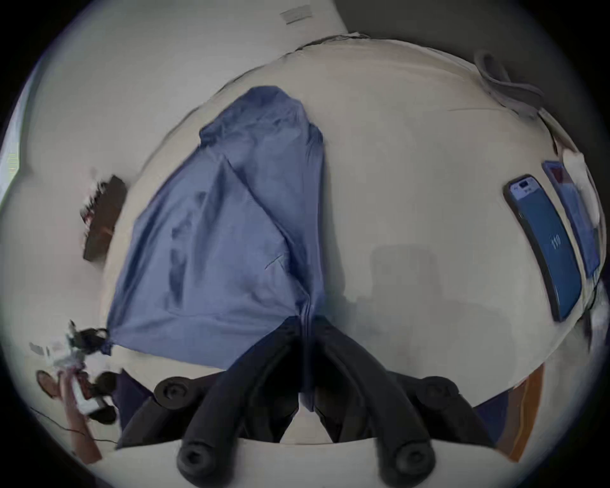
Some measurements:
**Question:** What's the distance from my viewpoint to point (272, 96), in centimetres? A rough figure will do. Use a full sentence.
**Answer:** The range from the camera to point (272, 96) is 29 centimetres.

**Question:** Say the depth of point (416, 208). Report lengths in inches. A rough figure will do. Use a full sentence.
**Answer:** Point (416, 208) lies at roughly 5 inches from the camera.

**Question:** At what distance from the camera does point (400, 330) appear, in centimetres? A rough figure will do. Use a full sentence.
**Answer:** Seen from the camera, point (400, 330) lies at a depth of 11 centimetres.

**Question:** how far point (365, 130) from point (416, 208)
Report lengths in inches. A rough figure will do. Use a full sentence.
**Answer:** Taking depth into account, point (365, 130) and point (416, 208) are 5 inches apart.

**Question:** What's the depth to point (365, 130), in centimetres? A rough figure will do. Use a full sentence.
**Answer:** From the viewpoint of this photo, point (365, 130) is 19 centimetres away.

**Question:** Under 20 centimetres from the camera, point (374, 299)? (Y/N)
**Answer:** Y

